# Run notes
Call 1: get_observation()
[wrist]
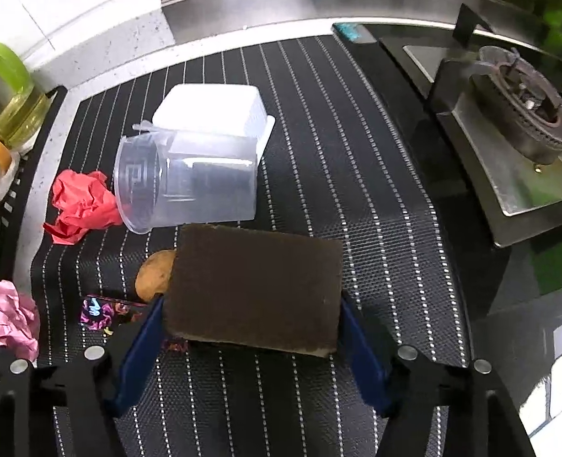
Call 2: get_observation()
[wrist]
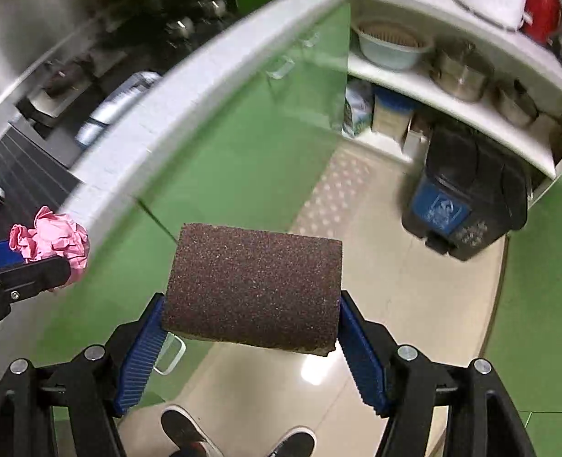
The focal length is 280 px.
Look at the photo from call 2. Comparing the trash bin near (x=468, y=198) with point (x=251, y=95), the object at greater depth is the trash bin near (x=468, y=198).
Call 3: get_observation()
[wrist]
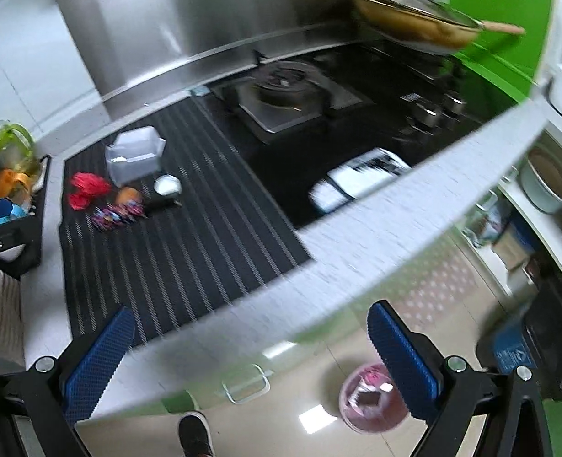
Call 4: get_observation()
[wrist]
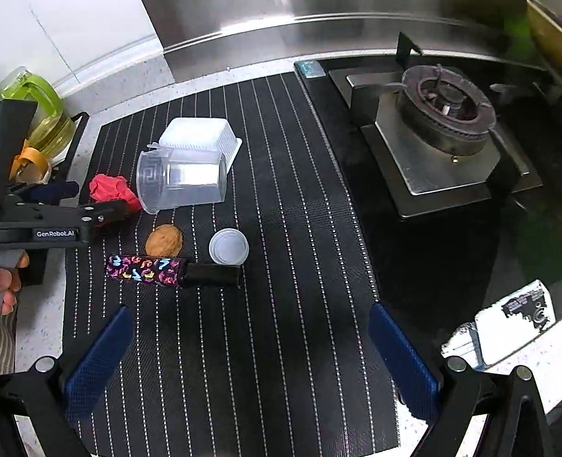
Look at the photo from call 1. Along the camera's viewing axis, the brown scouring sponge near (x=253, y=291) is 10.8 centimeters out.
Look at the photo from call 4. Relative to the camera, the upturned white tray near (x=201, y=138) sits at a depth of 25.2 centimeters.
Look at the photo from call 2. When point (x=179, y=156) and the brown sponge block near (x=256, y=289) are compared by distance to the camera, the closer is the brown sponge block near (x=256, y=289).
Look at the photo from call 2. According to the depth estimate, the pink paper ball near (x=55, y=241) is 12.1 centimeters from the camera.
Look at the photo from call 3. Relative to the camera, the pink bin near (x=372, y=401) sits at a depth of 74.1 centimeters.
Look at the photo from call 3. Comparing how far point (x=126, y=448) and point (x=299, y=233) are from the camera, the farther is point (x=126, y=448).
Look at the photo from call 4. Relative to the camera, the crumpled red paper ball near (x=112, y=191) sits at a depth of 24.0 centimeters.
